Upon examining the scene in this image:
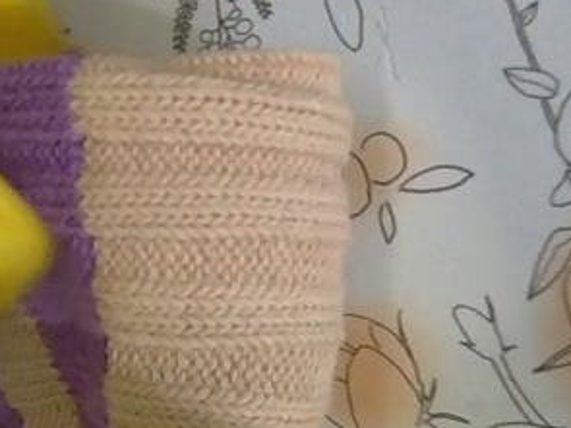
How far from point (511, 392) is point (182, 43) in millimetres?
65

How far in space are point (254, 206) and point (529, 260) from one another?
0.124ft

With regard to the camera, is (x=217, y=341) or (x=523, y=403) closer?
(x=217, y=341)

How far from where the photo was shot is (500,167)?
0.313 feet

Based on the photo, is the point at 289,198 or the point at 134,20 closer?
the point at 289,198

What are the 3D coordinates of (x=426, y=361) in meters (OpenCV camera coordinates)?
(0.018, 0.019, 0.100)

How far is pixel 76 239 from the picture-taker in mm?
75

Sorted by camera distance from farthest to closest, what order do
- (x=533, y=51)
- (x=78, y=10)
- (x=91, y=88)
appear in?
(x=78, y=10) > (x=533, y=51) > (x=91, y=88)

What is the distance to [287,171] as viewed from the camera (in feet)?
0.259

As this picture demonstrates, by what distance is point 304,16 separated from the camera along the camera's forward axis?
0.103 metres

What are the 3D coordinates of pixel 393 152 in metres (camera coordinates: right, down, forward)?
(0.014, -0.008, 0.100)

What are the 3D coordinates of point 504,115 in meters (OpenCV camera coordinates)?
(0.026, -0.012, 0.095)

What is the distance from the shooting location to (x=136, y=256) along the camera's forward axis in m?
0.074

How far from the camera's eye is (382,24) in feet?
0.327

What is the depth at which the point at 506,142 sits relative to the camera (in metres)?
0.095

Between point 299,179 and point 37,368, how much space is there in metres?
0.037

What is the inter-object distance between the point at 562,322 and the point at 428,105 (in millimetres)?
31

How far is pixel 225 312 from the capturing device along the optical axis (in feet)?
0.244

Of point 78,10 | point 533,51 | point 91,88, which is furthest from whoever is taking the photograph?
point 78,10

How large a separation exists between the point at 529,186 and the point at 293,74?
33 millimetres

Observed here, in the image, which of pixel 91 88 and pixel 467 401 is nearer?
pixel 91 88

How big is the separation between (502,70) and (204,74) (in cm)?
3.9

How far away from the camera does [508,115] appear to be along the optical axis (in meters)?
0.095
